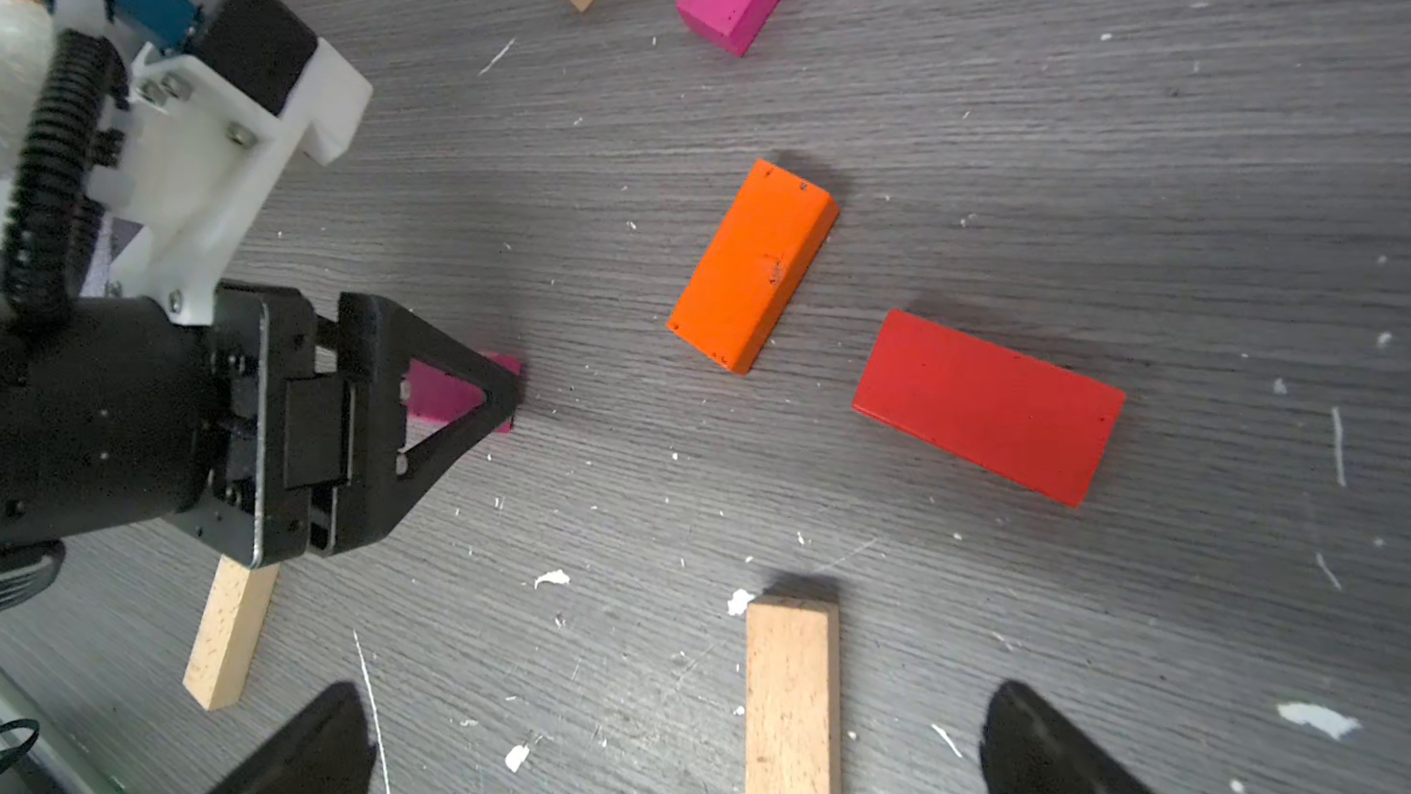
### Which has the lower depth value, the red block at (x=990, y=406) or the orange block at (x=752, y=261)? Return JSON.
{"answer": "red block"}

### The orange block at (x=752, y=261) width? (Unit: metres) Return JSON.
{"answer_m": 0.031}

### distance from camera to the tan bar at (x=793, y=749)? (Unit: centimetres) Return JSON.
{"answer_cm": 17.7}

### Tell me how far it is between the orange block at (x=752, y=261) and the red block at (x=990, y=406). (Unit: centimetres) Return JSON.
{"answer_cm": 8.0}

